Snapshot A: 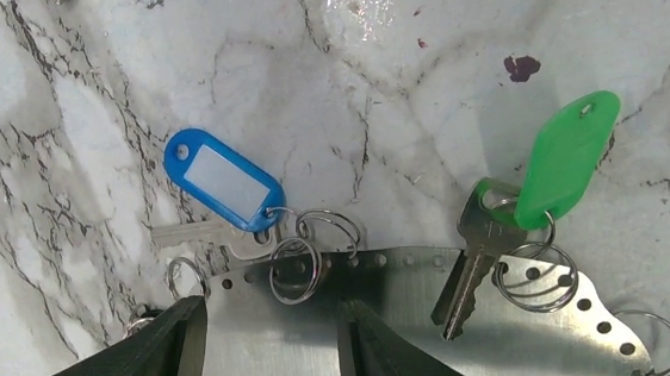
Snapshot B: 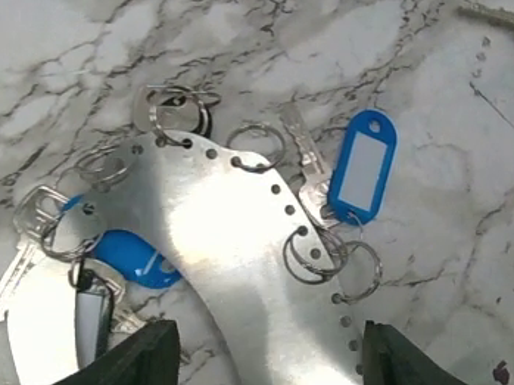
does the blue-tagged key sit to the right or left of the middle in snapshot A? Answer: Left.
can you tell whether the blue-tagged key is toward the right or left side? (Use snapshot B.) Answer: Right.
